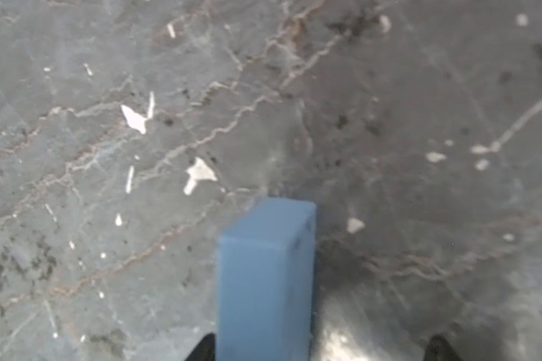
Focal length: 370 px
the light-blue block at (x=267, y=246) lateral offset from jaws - left 1 centimetre
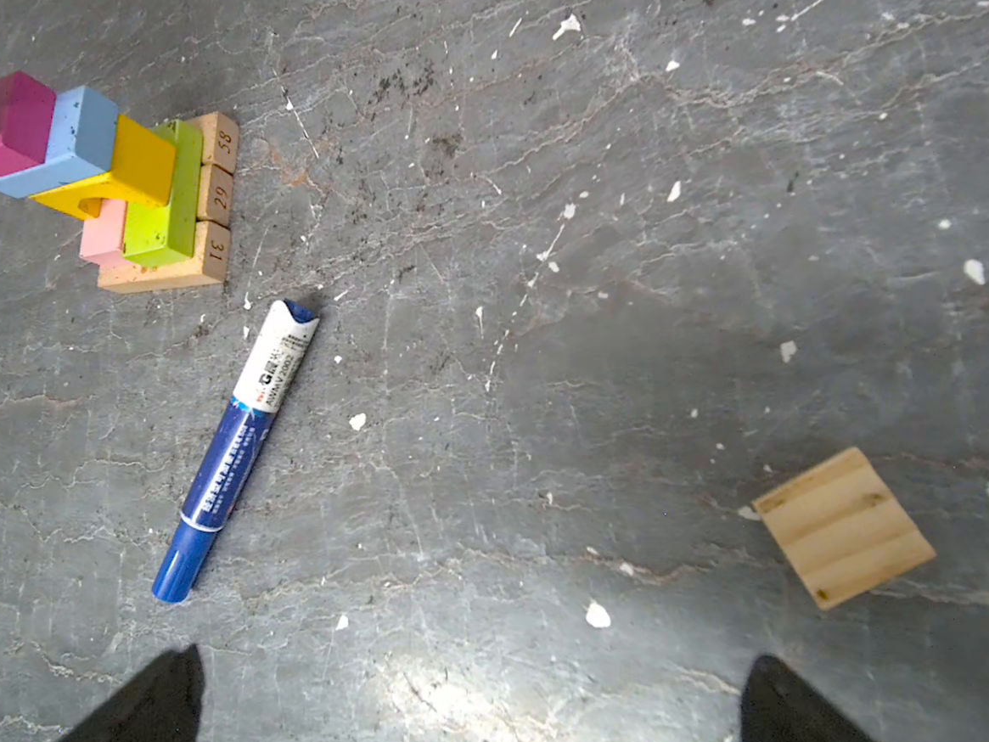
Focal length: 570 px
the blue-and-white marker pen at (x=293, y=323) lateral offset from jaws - left 7 centimetres
